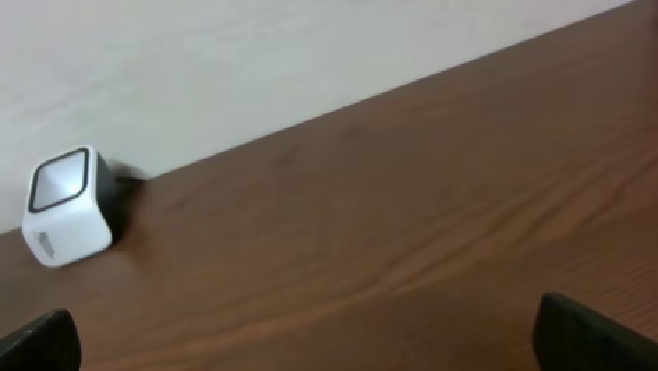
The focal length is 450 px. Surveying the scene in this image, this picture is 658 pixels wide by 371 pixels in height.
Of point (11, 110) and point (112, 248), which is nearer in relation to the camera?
point (112, 248)

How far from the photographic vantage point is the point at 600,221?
31.9 centimetres

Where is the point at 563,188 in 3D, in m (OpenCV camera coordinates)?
(0.177, 0.003, 0.355)

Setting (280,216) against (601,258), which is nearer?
(601,258)

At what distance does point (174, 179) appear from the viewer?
579mm

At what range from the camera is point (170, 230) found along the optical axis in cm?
47.6

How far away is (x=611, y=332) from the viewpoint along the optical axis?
7.8cm

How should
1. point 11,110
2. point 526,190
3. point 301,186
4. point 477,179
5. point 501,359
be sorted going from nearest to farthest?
point 501,359, point 526,190, point 477,179, point 301,186, point 11,110

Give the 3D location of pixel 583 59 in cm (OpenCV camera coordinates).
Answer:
(28.1, -14.0, 51.7)

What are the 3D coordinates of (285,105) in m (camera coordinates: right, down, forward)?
(-0.059, -0.106, 0.593)

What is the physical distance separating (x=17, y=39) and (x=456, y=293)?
0.548 metres

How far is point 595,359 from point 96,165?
0.527m

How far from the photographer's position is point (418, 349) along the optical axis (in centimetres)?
27.6

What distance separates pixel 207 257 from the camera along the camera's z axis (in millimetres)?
417

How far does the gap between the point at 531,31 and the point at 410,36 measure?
0.531 ft

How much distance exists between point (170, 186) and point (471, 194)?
1.212ft

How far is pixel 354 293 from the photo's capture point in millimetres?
328

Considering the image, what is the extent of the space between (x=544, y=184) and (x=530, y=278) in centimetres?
9.9

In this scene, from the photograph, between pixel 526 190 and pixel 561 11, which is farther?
pixel 561 11

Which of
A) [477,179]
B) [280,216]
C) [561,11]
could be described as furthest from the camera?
[561,11]

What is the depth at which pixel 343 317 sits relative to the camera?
0.314 metres

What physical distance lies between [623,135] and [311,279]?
0.282 metres

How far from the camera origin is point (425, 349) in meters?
0.275
